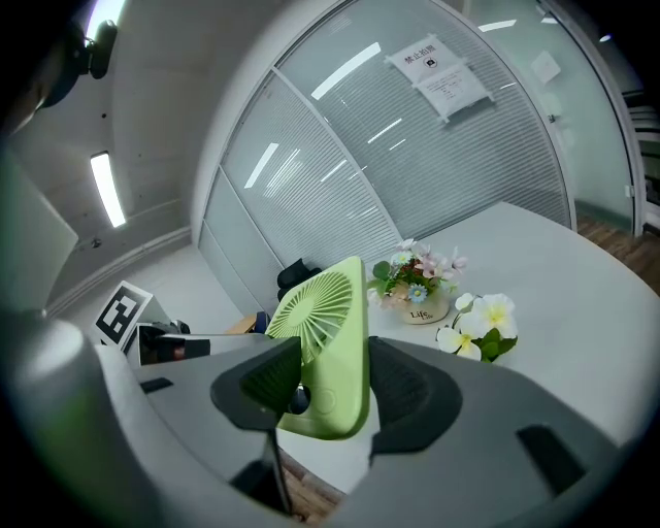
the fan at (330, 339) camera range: 11.4 centimeters
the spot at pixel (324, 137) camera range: 82.6 centimeters
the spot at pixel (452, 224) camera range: 72.5 centimeters
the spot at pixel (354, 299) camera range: 12.2 centimeters
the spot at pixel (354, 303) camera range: 12.0 centimeters
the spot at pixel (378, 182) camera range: 82.3 centimeters
